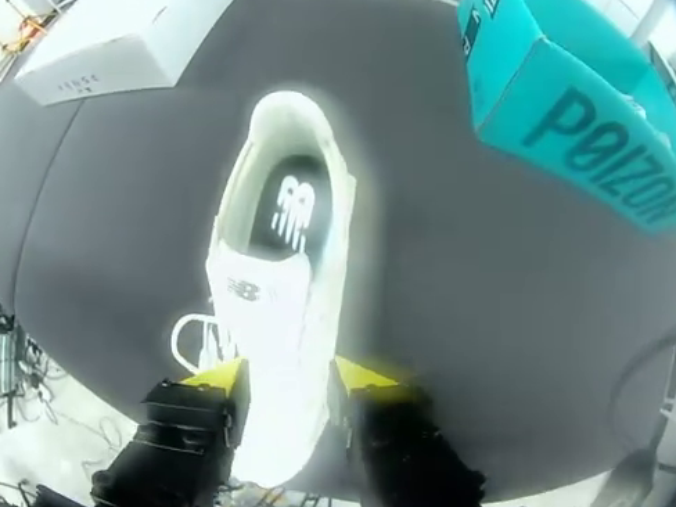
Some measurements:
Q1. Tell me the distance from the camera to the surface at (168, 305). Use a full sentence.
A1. Seen from the camera, the surface at (168, 305) lies at a depth of 24.3 centimetres.

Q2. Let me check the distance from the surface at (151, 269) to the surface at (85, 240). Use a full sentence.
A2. The estimated distance from the surface at (85, 240) to the surface at (151, 269) is 11.8 centimetres.

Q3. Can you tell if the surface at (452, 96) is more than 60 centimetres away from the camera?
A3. no

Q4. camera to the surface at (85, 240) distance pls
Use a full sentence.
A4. The z-distance from the camera to the surface at (85, 240) is 25.2 centimetres.

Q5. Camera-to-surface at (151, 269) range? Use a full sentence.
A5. Along the camera's viewing axis, the surface at (151, 269) is 24.9 centimetres out.

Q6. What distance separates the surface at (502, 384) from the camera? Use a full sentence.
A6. The distance between the lens and the surface at (502, 384) is 23.7 centimetres.

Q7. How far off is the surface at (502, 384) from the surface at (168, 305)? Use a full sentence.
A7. The distance of the surface at (168, 305) from the surface at (502, 384) is about 33.7 centimetres.

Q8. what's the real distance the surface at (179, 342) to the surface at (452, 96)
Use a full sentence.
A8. In the real scene, the surface at (179, 342) and the surface at (452, 96) are separated by 40.0 centimetres, point to point.

